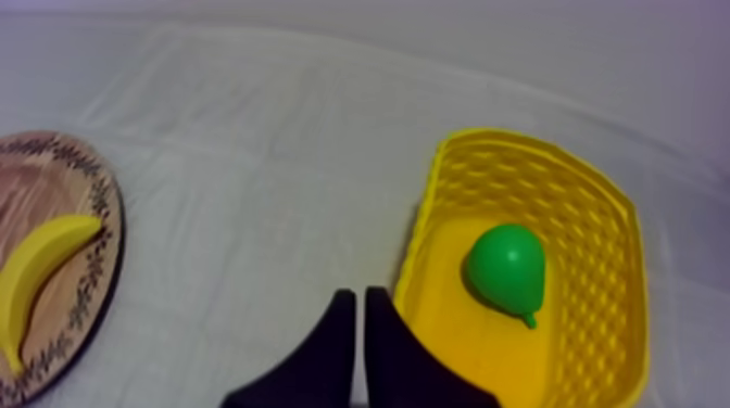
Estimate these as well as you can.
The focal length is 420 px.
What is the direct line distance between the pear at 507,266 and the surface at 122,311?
About 30.4cm
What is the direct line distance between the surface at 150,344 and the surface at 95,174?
About 17.1cm
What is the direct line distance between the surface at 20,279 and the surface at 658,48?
About 76.3cm
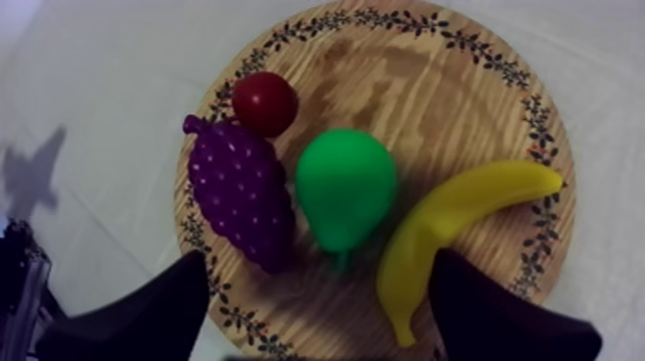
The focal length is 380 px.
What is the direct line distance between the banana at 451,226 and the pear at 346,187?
About 7.3cm
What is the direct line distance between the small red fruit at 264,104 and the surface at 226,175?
About 6.1cm
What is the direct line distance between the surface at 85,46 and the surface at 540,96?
About 53.8cm
